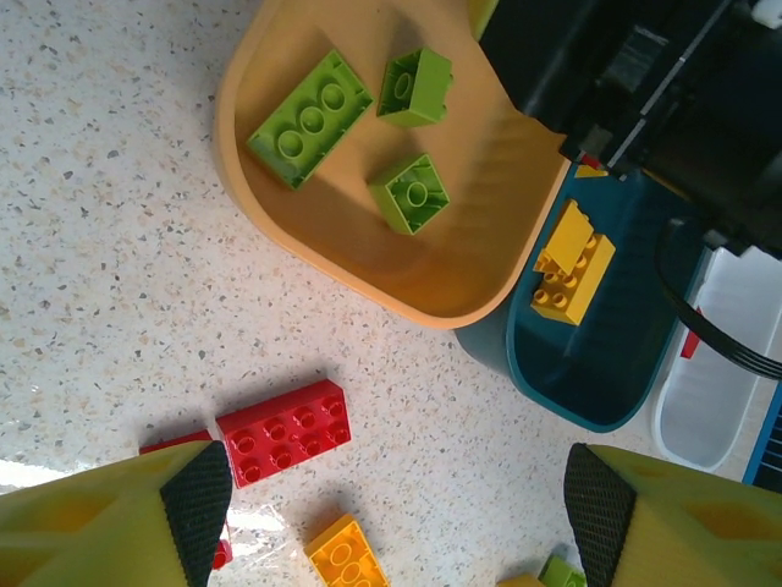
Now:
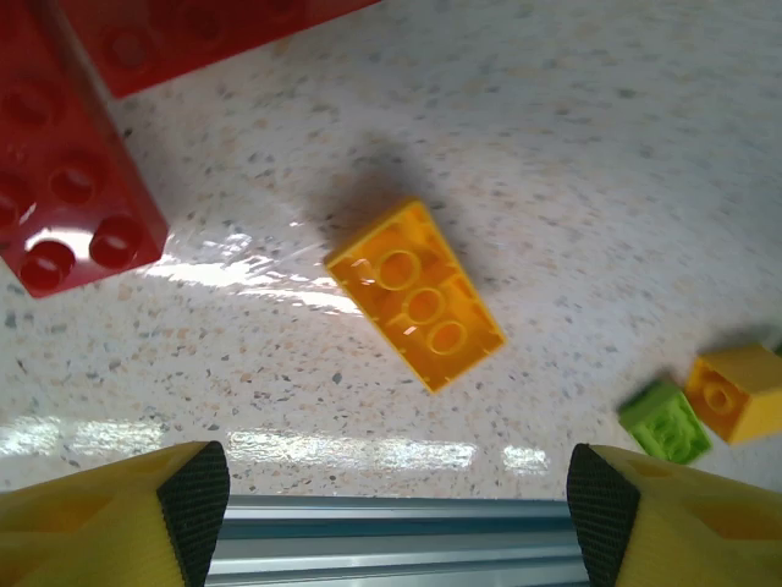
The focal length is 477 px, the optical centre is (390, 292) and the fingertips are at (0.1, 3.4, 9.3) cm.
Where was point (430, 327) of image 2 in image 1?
[353, 584]
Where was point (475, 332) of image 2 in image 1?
[375, 584]
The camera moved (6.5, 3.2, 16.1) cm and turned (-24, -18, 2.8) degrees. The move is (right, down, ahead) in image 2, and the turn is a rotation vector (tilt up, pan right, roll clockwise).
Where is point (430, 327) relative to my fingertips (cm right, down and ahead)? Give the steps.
Match in image 1: (353, 584)
Lens distortion: small
Corrected for the turn = (353, 584) rotated by (24, 18, -2.8) degrees = (510, 355)
Disparity in x = 510 − 430 = 80 px
Pixels from centre = 510 − 390 = 120 px
Depth = (focal length × move right − pixels from centre × move ahead) / disparity = (477 × 6.5 − 120 × 16.1) / 80 = (3100.5 − 1932) / 80 = 1168.5 / 80 = 14.6 cm
Right of the camera = (x − centre x) × depth / focal length = (430 − 390) × 14.6 / 477 = 1.2 cm
Down from the camera = (y − centre y) × depth / focal length = (327 − 292) × 14.6 / 477 = 1.1 cm
Offset = (right, down, depth) − fingertips = (1.2, 1.1, 14.6) − (0.1, 3.4, 9.3) = (1.1, -2.3, 5.3) cm
Between the fingers? no
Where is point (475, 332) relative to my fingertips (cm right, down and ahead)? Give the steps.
Match in image 1: (375, 584)
Lens distortion: small
Corrected for the turn = (375, 584) rotated by (24, 18, -2.8) degrees = (530, 357)
Disparity in x = 530 − 475 = 55 px
Pixels from centre = 530 − 390 = 140 px
Depth = (focal length × move right − pixels from centre × move ahead) / disparity = (477 × 6.5 − 140 × 16.1) / 55 = (3100.5 − 2254) / 55 = 846.5 / 55 = 15.4 cm
Right of the camera = (x − centre x) × depth / focal length = (475 − 390) × 15.4 / 477 = 2.7 cm
Down from the camera = (y − centre y) × depth / focal length = (332 − 292) × 15.4 / 477 = 1.3 cm
Offset = (right, down, depth) − fingertips = (2.7, 1.3, 15.4) − (0.1, 3.4, 9.3) = (2.6, -2.1, 6.1) cm
Between the fingers? no
